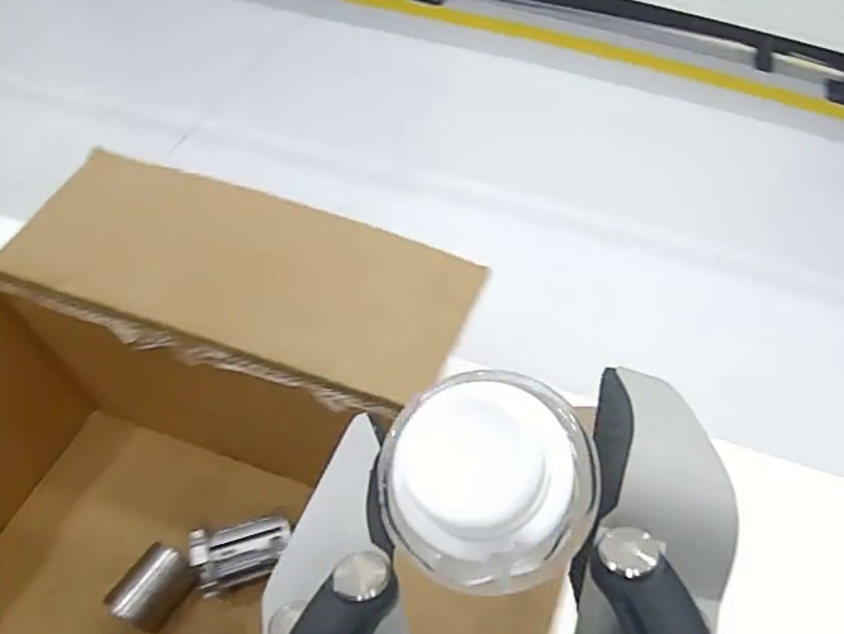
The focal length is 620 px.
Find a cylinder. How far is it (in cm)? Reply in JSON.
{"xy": [143, 586], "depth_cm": 40.1}
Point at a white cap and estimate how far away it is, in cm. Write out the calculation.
Location: (483, 483)
Edge pixels: (391, 465), (574, 475)
Span in pixels = sqrt((574 - 391)^2 + (475 - 465)^2) = 183 px
Physical span: about 3.1 cm
Distance = focal length * physical span / span in pixels = 620 * 3.1 / 183 = 10.5 cm
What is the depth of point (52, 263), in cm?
37.4
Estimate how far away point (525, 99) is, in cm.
181.8
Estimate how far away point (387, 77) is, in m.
1.811
